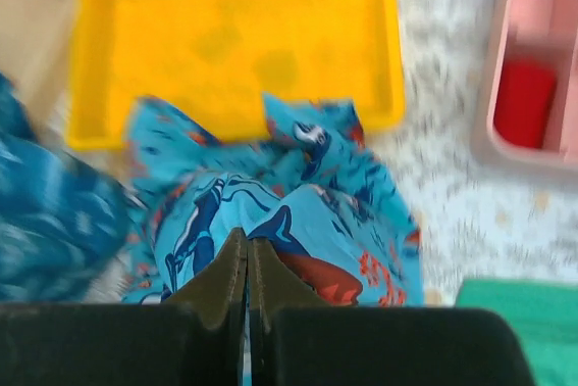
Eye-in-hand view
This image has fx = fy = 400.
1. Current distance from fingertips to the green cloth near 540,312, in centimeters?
36.1 cm.
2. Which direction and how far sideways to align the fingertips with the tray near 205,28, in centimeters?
6.0 cm to the left.
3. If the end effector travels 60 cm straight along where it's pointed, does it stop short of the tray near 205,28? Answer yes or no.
No.
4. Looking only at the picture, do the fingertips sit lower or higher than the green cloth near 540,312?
Higher.
